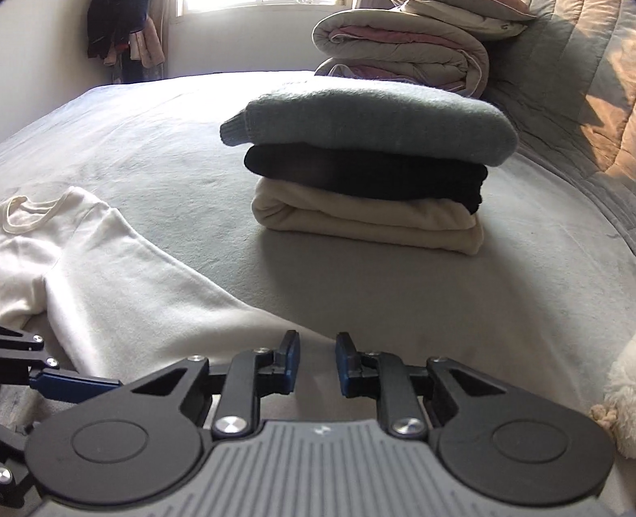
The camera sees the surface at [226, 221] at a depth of 257 millimetres.
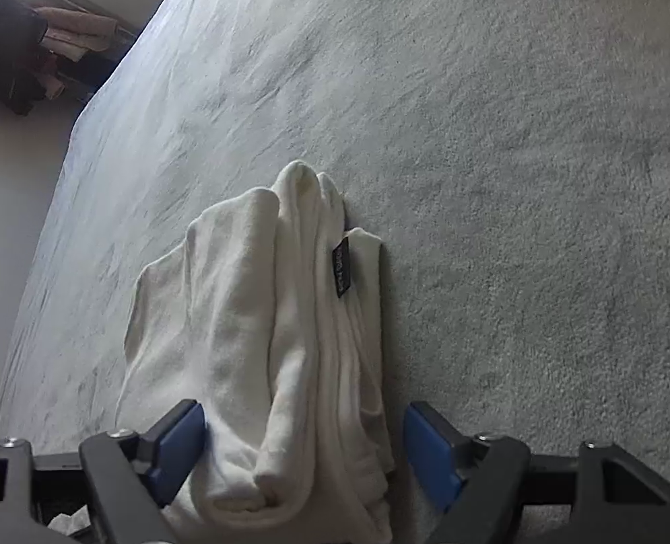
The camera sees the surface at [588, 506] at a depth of 64 millimetres.
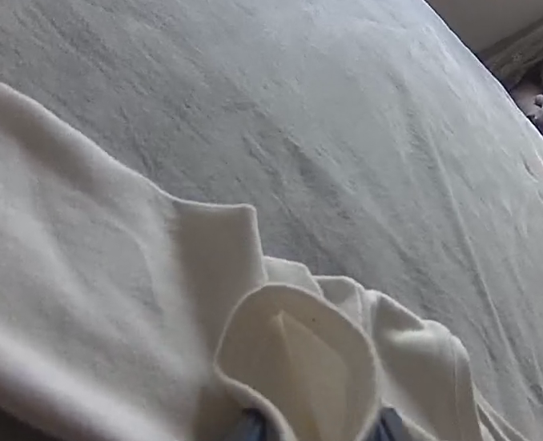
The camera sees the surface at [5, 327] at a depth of 138 millimetres.
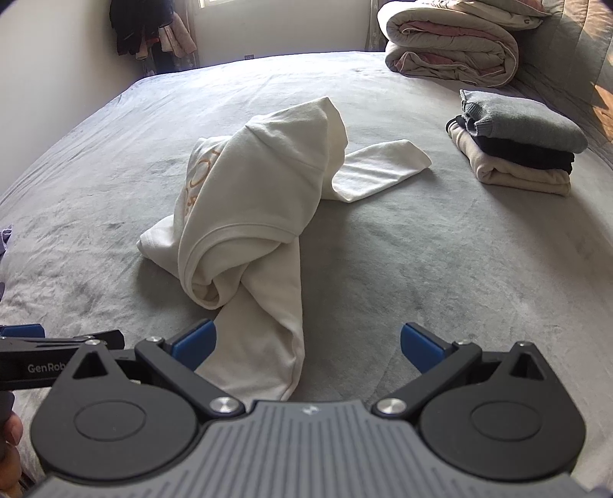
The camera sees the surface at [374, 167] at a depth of 378 millimetres.
